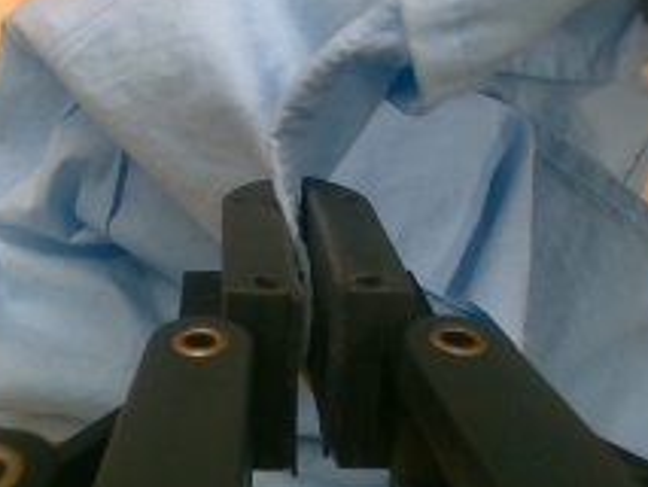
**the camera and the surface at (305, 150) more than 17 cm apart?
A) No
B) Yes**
A) No

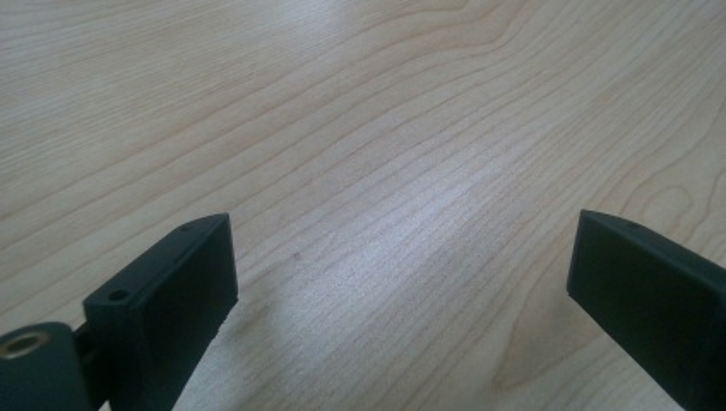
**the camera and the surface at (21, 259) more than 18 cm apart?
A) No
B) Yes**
A) No

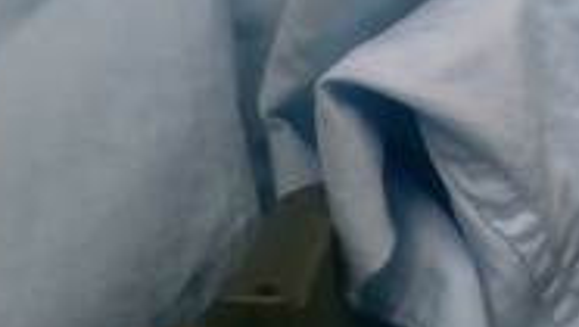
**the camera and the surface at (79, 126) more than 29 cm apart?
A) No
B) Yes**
A) No

